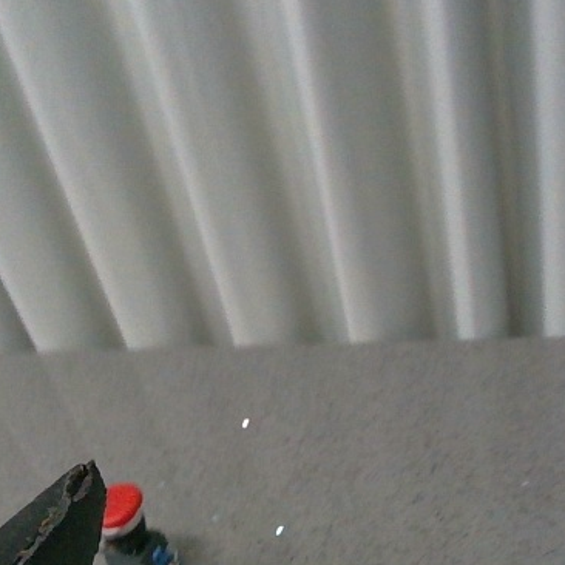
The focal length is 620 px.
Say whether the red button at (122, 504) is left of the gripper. yes
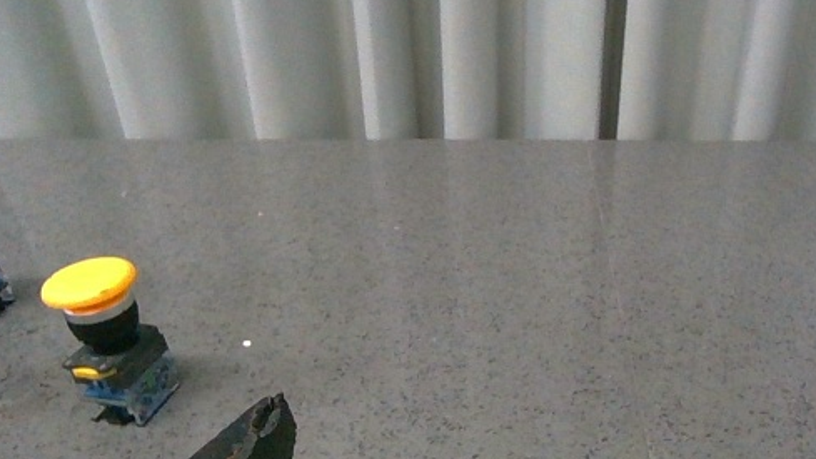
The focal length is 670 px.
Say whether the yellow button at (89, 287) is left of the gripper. yes
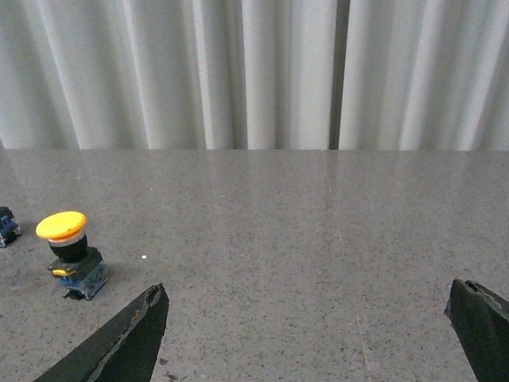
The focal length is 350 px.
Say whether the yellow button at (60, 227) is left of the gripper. yes
